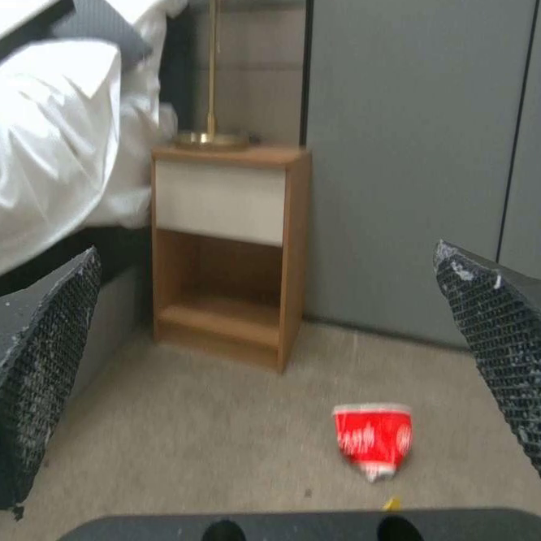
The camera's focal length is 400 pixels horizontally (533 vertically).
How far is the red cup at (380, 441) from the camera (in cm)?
83.2
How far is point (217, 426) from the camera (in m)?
0.90
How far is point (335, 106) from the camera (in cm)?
111.8
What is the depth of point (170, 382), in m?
1.01
